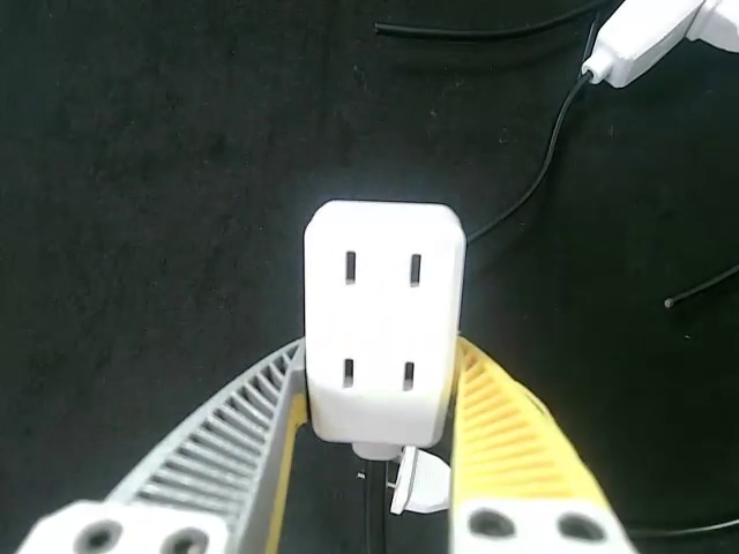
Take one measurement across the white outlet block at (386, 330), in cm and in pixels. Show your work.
True size: about 3.2 cm
Edges: (305, 328), (458, 333)
Apparent size = sqrt((458 - 305)^2 + (333 - 328)^2) = 153 px
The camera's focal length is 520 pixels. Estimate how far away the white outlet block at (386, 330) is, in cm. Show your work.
Distance = focal length * true size / apparent size = 520 * 3.2 / 153 = 10.9 cm
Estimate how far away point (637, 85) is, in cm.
21.6
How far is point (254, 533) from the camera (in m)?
0.078
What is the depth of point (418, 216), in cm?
10.6
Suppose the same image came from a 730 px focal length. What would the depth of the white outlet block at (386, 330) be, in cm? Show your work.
Distance = focal length * true size / apparent size = 730 * 3.2 / 153 = 15.3 cm
